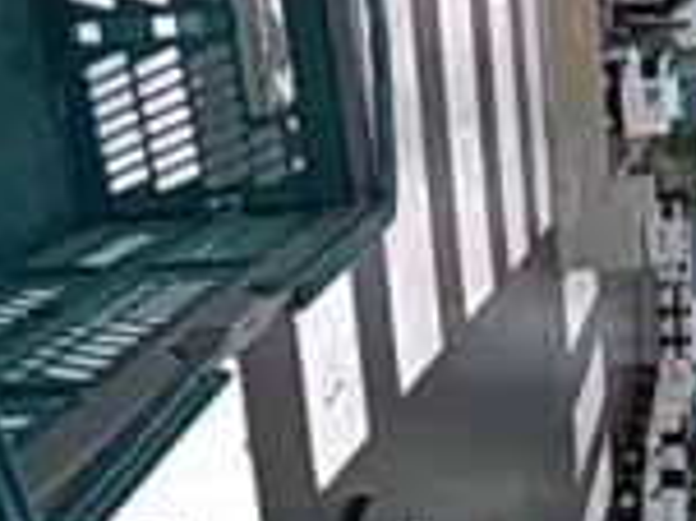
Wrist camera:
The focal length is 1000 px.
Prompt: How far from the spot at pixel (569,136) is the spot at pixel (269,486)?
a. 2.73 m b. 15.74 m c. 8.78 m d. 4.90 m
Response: d.

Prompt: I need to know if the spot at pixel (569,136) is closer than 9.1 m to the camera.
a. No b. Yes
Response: b.

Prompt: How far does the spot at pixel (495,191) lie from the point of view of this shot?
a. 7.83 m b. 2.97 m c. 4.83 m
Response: c.

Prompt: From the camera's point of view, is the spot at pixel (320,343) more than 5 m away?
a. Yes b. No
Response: b.

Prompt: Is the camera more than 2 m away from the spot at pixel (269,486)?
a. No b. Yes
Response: b.

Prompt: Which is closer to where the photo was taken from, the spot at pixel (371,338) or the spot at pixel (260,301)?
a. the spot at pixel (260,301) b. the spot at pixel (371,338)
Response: a.

